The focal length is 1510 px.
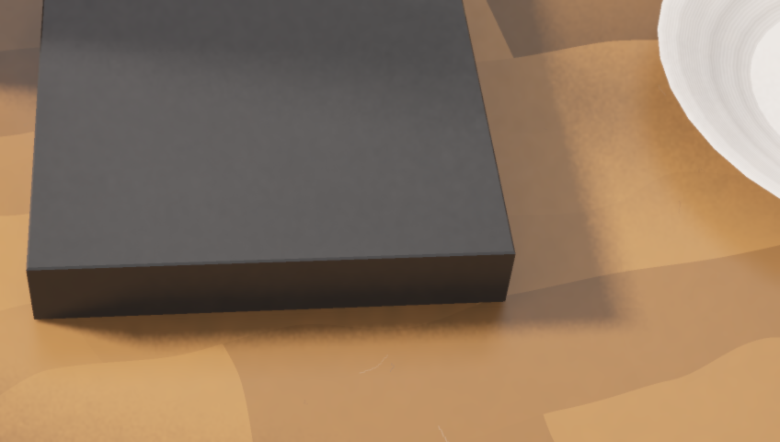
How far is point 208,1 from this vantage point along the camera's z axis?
27.68 inches

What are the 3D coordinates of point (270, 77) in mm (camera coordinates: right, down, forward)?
(-53, -64, 673)

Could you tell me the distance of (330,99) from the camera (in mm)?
667

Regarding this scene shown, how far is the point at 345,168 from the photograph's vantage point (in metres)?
0.640

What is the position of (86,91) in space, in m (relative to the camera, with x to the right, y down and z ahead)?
(-0.132, -0.056, 0.658)

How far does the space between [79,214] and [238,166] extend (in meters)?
0.070

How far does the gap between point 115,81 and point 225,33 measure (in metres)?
0.058

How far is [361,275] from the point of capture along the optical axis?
2.026 feet

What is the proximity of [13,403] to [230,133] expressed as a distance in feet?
0.479

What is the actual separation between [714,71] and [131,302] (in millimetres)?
305

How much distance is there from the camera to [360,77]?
677 mm

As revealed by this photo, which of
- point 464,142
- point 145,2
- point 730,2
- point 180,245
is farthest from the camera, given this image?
point 730,2

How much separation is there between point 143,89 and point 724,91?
275 mm

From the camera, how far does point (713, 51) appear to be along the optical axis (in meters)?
0.741

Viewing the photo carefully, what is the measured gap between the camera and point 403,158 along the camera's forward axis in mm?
647

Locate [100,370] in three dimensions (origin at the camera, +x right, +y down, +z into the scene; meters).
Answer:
(-0.115, 0.060, 0.603)

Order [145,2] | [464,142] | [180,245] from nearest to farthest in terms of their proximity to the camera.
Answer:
[180,245]
[464,142]
[145,2]

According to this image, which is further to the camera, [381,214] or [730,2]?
[730,2]

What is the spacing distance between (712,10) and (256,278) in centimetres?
29.0

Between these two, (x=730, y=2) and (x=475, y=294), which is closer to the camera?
(x=475, y=294)

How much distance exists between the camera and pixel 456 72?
2.246 ft

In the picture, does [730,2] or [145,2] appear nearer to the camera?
[145,2]

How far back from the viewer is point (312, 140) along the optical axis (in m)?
0.650
